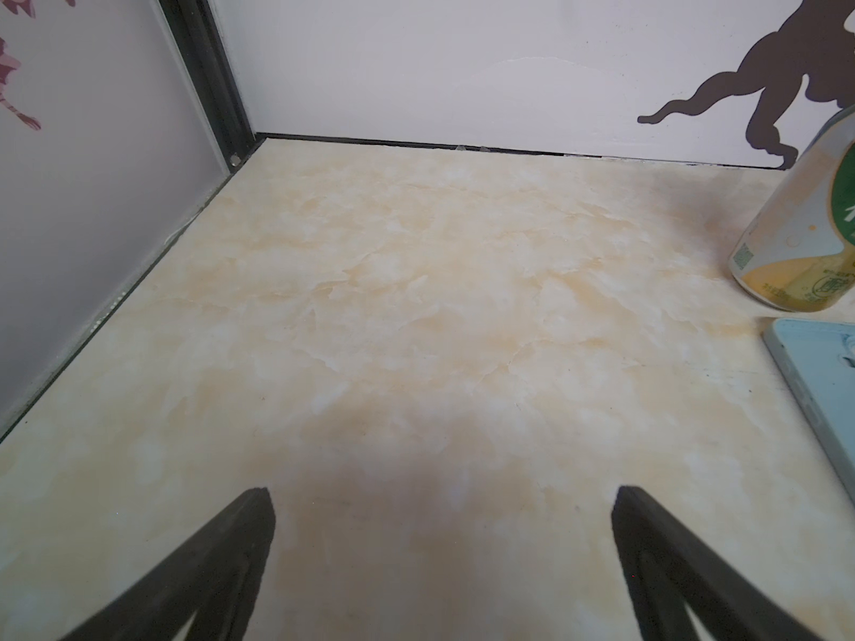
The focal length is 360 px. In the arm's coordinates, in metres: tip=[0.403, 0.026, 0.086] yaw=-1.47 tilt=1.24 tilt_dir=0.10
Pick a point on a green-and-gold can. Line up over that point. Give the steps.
Green-and-gold can: at (831, 205)
Where the gripper would land: (436, 574)
Error right in the picture: about 0.217 m
Error up in the picture: about 0.142 m
Picture right, in the arm's axes = (cos(yaw), sin(yaw)) = (cos(-1.47), sin(-1.47)) = (0.101, -0.995)
Picture up, in the arm's axes = (-sin(yaw), cos(yaw)) = (0.995, 0.101)
Move = error right * picture right + error up * picture up = 0.217 * (0.101, -0.995) + 0.142 * (0.995, 0.101) = (0.163, -0.202) m
Target = tip + move = (0.403, 0.026) + (0.163, -0.202) = (0.566, -0.176) m
Length of the move = sqrt(0.163^2 + (-0.202)^2) = 0.260 m
Lined up already (within 0.02 m)? 0.260 >= 0.02, so no
